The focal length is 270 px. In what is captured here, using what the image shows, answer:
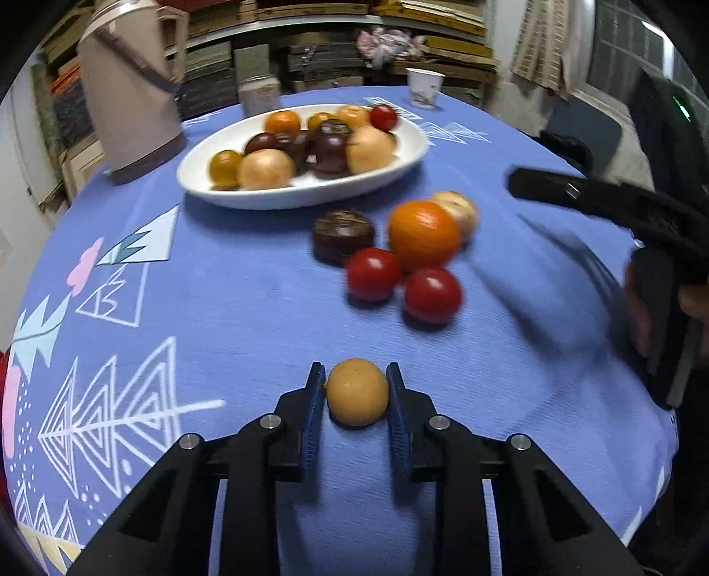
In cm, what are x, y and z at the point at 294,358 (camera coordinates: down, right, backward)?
(2.9, -3.1, -13.4)

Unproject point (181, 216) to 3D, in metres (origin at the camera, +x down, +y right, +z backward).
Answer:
(-0.082, -0.167, -0.213)

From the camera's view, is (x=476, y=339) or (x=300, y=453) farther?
(x=476, y=339)

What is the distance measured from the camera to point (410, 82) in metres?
0.405

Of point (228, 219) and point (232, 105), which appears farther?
point (232, 105)

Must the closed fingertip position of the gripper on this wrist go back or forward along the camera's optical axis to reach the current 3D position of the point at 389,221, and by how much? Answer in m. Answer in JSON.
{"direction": "forward", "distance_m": 0.020}

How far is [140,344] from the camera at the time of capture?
134 millimetres

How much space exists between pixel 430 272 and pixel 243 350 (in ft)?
0.347

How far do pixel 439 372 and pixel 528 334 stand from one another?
6.7 cm

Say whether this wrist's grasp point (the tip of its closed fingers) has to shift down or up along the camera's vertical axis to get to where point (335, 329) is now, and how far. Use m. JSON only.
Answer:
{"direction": "up", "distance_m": 0.020}

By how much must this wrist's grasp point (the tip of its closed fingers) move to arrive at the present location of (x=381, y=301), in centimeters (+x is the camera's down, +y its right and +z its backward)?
(-3.5, 1.5, -2.5)

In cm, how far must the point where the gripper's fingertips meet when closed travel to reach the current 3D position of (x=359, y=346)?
1.5

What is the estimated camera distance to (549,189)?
0.102 metres

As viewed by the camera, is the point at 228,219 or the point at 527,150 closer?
the point at 228,219

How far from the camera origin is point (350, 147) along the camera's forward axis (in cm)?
19.1

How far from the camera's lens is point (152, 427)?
104 millimetres

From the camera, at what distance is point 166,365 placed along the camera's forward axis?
127 millimetres

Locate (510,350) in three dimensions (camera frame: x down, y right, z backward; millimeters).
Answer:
(28, 88, -136)

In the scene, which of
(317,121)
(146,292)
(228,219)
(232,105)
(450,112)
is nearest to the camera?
(146,292)

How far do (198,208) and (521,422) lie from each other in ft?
0.985

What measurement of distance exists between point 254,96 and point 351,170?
259 millimetres

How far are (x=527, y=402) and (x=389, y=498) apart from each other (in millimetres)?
86

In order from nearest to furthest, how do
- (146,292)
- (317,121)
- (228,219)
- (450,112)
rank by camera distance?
(146,292) < (228,219) < (317,121) < (450,112)

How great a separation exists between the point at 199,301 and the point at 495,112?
1.956m

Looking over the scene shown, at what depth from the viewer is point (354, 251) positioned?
0.536ft

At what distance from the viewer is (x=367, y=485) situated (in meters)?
0.097

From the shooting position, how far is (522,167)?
0.111 meters
